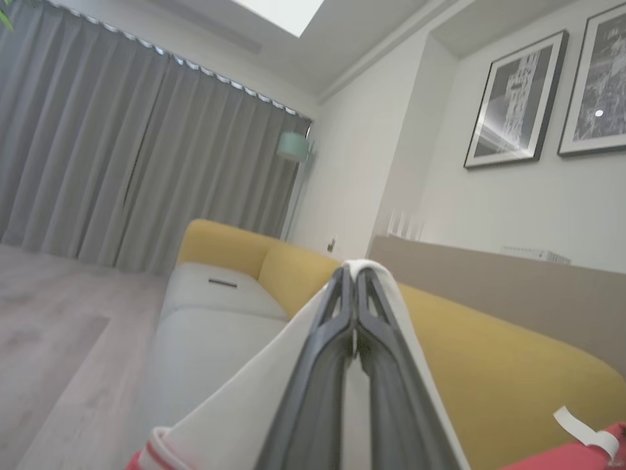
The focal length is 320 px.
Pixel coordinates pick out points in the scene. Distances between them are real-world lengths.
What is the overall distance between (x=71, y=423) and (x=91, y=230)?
2537 mm

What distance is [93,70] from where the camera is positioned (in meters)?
3.03

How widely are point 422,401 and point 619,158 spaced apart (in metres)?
1.45

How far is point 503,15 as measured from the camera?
1.56 m

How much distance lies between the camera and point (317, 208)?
282.5cm

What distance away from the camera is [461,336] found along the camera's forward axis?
2.483 ft

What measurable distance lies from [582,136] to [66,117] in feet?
12.30

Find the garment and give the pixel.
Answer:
(240, 412)

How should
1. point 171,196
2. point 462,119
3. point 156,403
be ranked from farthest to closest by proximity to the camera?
point 171,196
point 462,119
point 156,403

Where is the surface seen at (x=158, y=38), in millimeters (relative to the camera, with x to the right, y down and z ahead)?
(-1436, -1843, 3167)

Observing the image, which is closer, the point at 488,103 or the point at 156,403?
the point at 156,403

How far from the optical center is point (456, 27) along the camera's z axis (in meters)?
1.76

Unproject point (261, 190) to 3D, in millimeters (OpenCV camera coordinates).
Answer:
(-557, -486, 3642)

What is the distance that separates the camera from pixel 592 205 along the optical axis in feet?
3.40

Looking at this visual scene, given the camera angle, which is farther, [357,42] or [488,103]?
[357,42]

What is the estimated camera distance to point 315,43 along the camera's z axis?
9.190 feet

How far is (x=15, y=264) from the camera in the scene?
7.983ft

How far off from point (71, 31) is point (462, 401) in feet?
13.02
